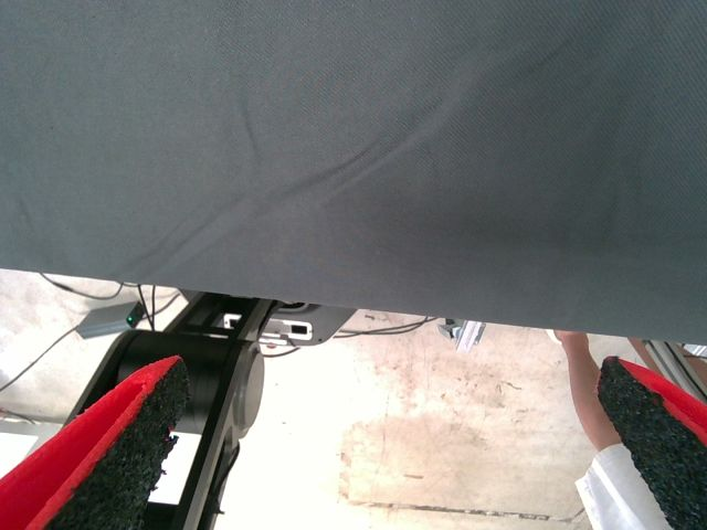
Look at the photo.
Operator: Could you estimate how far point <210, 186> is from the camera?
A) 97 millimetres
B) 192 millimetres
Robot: B)
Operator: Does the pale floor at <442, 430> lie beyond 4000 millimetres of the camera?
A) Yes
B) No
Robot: B)
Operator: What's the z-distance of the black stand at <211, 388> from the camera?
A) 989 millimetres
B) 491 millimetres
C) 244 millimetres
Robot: B)
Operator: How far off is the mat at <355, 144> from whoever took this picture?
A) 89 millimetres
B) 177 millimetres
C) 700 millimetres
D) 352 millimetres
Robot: B)
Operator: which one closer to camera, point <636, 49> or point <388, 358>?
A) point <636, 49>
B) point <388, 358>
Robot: A)
